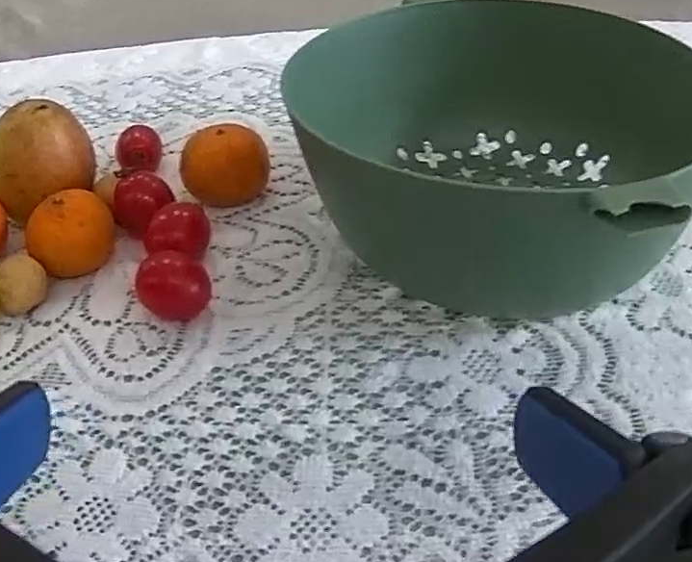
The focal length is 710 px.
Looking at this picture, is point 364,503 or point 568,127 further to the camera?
point 568,127

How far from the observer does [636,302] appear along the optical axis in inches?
11.63

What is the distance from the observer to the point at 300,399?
0.269 metres

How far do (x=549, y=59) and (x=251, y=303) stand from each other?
0.669 feet

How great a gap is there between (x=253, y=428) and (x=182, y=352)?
0.173 ft

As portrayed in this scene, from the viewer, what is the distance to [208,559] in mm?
216

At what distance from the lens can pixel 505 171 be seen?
1.258 feet

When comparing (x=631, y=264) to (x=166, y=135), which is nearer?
(x=631, y=264)

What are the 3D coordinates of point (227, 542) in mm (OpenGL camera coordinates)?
(-37, -85, -221)

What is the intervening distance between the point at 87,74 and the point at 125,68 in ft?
0.114

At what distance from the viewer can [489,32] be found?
0.368m

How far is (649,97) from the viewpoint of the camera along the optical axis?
32.8 centimetres

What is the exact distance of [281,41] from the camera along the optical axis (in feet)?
1.850

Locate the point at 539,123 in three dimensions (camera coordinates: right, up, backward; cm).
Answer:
(10.8, 8.5, -38.2)

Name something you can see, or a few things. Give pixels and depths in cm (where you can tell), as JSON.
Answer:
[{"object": "bowl", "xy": [506, 236], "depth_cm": 23.4}, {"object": "lace cloth", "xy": [294, 438]}]

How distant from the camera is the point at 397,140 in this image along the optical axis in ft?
1.251

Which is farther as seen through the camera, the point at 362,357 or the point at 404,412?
the point at 362,357

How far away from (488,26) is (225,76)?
0.222 m
